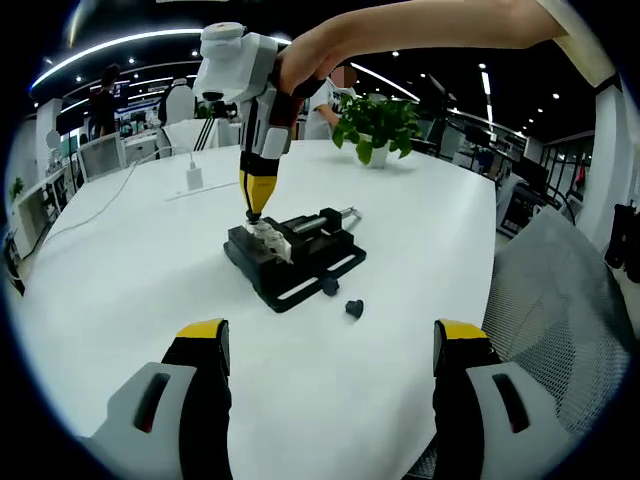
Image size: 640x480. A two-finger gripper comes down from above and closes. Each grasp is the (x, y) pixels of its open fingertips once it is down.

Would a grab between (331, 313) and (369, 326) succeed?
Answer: No

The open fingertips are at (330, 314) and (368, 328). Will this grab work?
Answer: No

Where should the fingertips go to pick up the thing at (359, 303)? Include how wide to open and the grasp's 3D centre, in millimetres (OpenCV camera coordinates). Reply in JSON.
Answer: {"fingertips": [[334, 306], [371, 317]], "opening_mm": 39, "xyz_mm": [26, 79, 202]}

